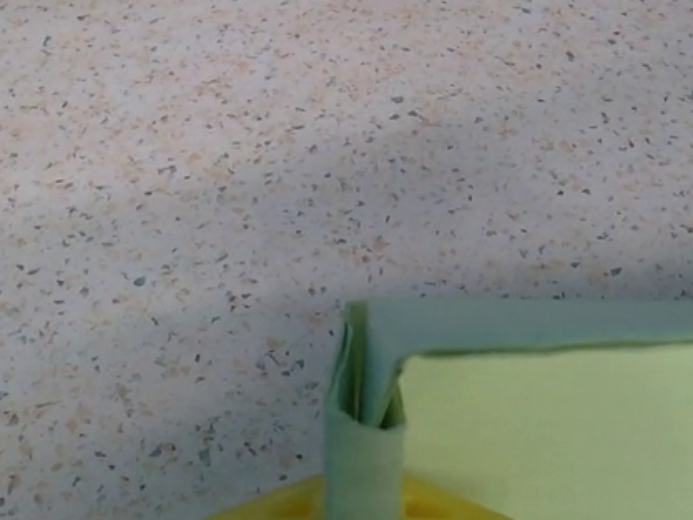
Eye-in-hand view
Estimate depth: the spot at pixel [554, 208]. Use mm. Tell me briefly. -> Maybe 202 millimeters.
What's the z-distance of the spot at pixel [85, 161] from the camera? Use mm. Tell me briefly. -> It's about 214 millimeters away.
Guess how far the spot at pixel [103, 161] is from the lens. Use mm. Tell me briefly. -> Maybe 214 millimeters.
Find the real distance, not the image one, between the spot at pixel [85, 161] and the spot at pixel [112, 429]. Use mm. Tell me briefly. -> Looks like 96 millimeters.
Does the spot at pixel [278, 444] appear deeper in the image than the spot at pixel [524, 401]? Write 1 for yes and 0 for no. -> 1
At what distance from the camera does the spot at pixel [542, 461] appear? Use mm. Tell me briefly. -> 109 millimeters, roughly.
